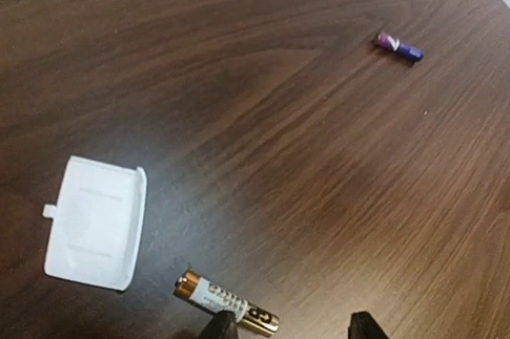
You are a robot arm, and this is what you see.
Q1. Scanning the gripper left-to-right across the camera view, does it line up with the blue-purple battery @ column 384, row 40 before or after crossing where it is now?
a) after
b) before
A1. a

Q2. Cutting the photo along a vertical line between the gold-brown battery @ column 195, row 289 and the blue-purple battery @ column 384, row 40, which half, right or left, would the gold-brown battery @ column 195, row 289 end up in?
a) left
b) right
A2. a

Q3. Would a student be correct in claiming the camera is closer to the blue-purple battery @ column 384, row 40 than to the gold-brown battery @ column 195, row 289?
a) no
b) yes
A3. a

Q4. If a sensor reports each object's distance from the lens in meters, which reading would be higher, the blue-purple battery @ column 384, row 40 or the gold-brown battery @ column 195, row 289?
a) the blue-purple battery
b) the gold-brown battery
A4. a

